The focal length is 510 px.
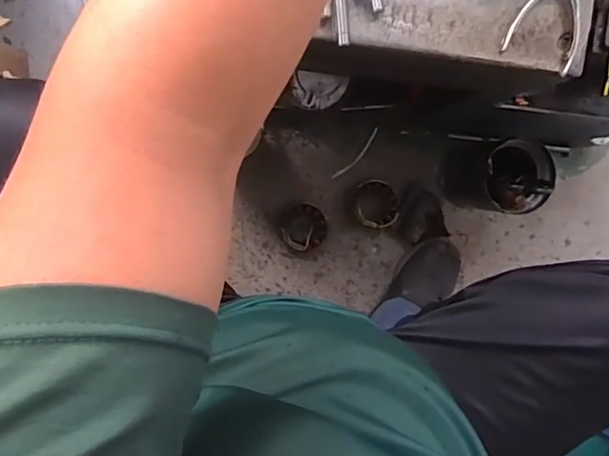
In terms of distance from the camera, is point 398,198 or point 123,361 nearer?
point 123,361

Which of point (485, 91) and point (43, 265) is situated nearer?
point (43, 265)

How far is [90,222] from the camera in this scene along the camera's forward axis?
169 mm

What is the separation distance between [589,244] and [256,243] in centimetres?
64.9

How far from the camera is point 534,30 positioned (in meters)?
0.480

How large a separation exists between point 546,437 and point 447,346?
0.427 ft

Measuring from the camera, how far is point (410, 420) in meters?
0.410

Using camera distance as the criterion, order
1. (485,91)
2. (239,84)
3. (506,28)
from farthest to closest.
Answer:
(485,91) > (506,28) > (239,84)

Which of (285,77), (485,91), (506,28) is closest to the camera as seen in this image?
(285,77)

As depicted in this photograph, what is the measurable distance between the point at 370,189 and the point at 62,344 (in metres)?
0.755

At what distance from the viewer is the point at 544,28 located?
0.480 meters

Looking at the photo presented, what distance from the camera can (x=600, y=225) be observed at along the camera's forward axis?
0.992 meters

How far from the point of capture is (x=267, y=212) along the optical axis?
901 millimetres

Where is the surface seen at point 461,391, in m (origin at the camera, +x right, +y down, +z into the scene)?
(0.161, 0.168, 0.518)

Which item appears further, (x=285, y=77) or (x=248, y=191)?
(x=248, y=191)

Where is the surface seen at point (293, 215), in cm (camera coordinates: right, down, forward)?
(-2.0, -2.1, 87.0)

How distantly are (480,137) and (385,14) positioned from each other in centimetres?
51.5

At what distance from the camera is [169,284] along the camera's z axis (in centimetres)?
18.5

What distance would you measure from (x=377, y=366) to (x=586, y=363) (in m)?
0.201

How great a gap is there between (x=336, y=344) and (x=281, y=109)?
1.763 ft

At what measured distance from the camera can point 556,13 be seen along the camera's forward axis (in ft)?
1.576

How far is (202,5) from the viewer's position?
0.170m

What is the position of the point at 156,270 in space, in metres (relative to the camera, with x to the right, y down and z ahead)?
(-0.053, 0.015, 0.180)
